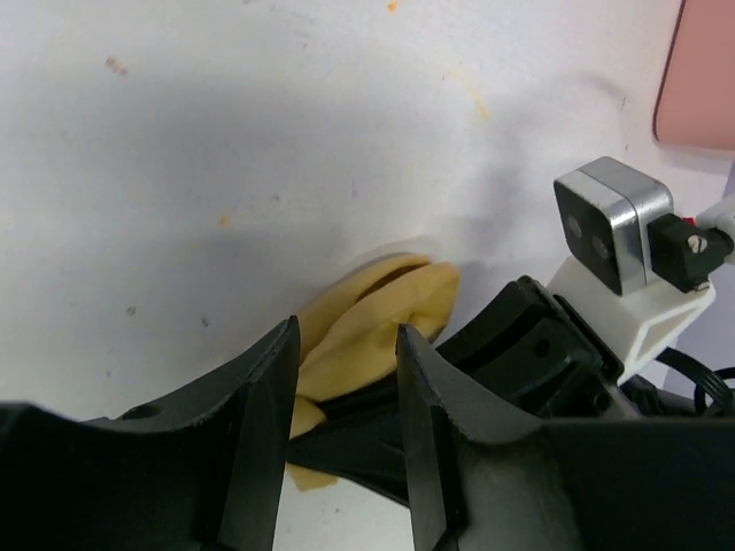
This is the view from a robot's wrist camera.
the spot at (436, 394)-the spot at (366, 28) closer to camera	The spot at (436, 394).
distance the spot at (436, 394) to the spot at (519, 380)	0.09 meters.
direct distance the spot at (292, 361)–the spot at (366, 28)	0.13 meters.
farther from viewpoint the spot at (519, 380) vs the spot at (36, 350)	The spot at (519, 380).
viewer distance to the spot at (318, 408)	0.19 meters.
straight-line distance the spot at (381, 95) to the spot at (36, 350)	0.16 meters.
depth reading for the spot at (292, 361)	0.13 meters.
